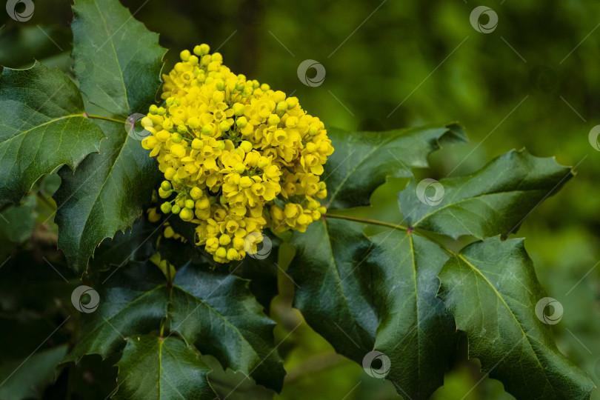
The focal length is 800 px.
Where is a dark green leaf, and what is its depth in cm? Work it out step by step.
Pixel: (484, 197)
Edge pixels: (404, 216), (572, 173)
Span in pixels = sqrt((572 - 404)^2 + (216 - 173)^2) = 173 px
Physical span: about 6.4 cm
Depth = focal length * physical span / span in pixels = 800 * 6.4 / 173 = 29.6 cm
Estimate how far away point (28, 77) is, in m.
0.265
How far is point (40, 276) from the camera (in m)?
0.335
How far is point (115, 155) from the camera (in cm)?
26.7
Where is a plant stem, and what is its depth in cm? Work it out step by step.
Pixel: (367, 221)
Edge pixels: (324, 214), (407, 228)
Span in pixels = sqrt((407 - 324)^2 + (228 - 214)^2) = 84 px
Physical span: about 3.2 cm
Depth = focal length * physical span / span in pixels = 800 * 3.2 / 84 = 30.5 cm
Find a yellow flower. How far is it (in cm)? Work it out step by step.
Pixel: (235, 155)
Edge pixels: (174, 67), (284, 230)
Span in pixels = sqrt((284 - 174)^2 + (230 - 67)^2) = 197 px
Physical span: about 6.3 cm
Depth = focal length * physical span / span in pixels = 800 * 6.3 / 197 = 25.6 cm
